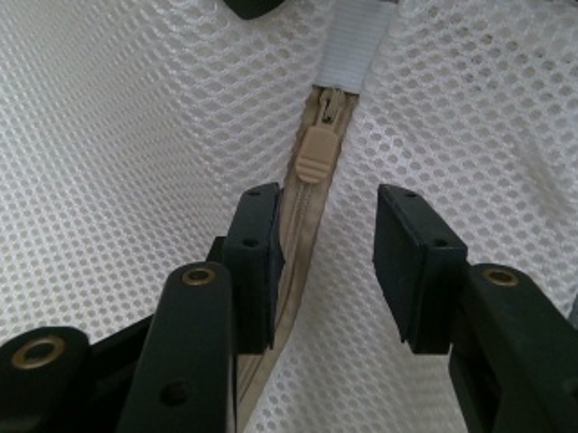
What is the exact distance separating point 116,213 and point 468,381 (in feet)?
0.457

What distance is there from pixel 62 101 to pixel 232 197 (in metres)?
0.087

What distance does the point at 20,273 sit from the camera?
0.149m

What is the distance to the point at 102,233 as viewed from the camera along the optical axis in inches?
6.13

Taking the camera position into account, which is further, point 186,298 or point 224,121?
point 224,121

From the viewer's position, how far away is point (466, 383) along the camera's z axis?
61mm

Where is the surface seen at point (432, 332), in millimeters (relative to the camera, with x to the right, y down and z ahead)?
(27, 22, 72)

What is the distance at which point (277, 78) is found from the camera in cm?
13.8

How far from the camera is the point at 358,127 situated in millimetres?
135

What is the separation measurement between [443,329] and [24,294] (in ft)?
0.483

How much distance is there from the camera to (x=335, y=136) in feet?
0.434

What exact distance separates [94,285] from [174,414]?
122 millimetres

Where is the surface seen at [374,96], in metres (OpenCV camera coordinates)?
(0.030, -0.042, 0.135)

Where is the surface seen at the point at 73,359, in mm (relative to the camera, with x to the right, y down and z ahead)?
(-28, 19, 51)

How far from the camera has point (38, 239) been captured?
15.4 centimetres

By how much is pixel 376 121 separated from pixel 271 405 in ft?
0.351

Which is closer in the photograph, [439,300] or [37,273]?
[439,300]

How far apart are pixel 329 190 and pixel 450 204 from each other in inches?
1.60

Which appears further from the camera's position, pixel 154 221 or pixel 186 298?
pixel 154 221

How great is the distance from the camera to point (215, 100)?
0.141 m

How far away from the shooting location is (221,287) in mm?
65
